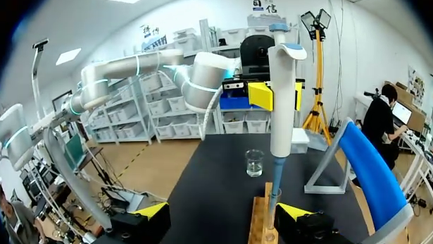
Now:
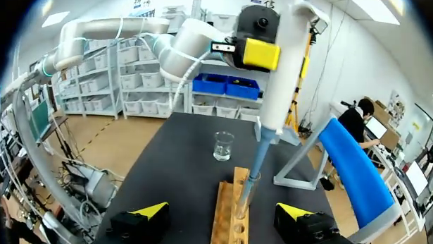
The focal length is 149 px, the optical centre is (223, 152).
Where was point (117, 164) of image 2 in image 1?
[156, 186]
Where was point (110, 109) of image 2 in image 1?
[143, 135]
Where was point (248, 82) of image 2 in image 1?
hidden
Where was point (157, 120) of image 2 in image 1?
[191, 140]
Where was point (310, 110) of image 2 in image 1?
[336, 107]
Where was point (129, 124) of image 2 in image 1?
[164, 147]
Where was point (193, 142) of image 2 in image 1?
[227, 162]
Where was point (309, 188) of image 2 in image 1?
[339, 192]
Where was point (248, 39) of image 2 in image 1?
[248, 83]
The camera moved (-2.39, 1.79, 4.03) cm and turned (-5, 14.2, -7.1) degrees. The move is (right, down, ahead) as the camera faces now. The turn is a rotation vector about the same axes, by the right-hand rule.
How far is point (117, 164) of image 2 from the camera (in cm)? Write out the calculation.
Same point in image 1: (156, 186)
Lens distortion: too large to triangulate
Depth by eye: about 138.2 cm
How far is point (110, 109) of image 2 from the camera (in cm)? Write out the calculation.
Same point in image 1: (143, 135)
Lens distortion: too large to triangulate
Depth by eye: about 212.0 cm
